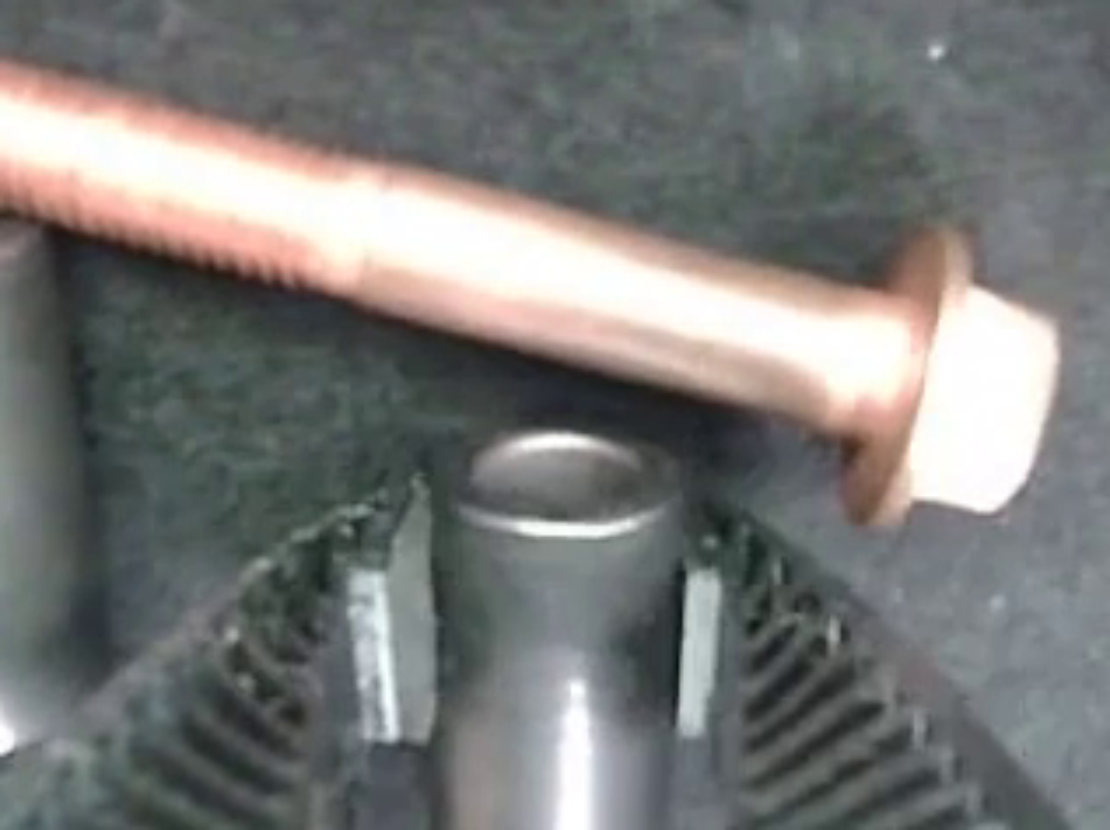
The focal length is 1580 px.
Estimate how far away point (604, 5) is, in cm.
13.1
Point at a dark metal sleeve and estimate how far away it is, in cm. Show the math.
Pixel: (558, 695)
Edges: (440, 684), (677, 702)
Size in pixels = sqrt((677 - 440)^2 + (702 - 684)^2) = 238 px
True size: about 1.8 cm
Distance from the camera = focal length * true size / size in pixels = 1580 * 1.8 / 238 = 11.9 cm
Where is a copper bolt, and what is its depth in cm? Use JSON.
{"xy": [474, 274], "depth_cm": 12.5}
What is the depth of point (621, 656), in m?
0.118
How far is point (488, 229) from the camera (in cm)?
12.5
